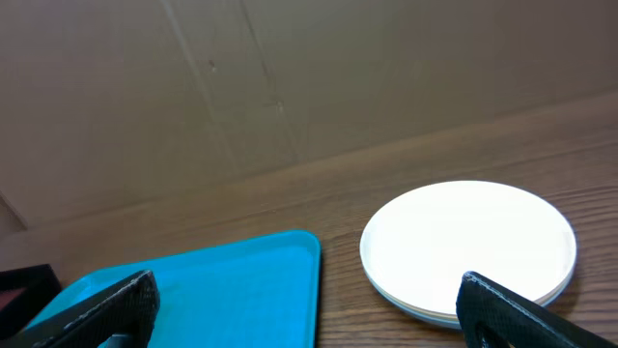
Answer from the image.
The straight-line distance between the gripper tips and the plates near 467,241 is 28 centimetres.
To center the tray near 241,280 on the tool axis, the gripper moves 8 centimetres to the left and 21 centimetres down.
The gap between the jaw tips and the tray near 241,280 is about 32 centimetres.
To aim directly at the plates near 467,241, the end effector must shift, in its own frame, down.
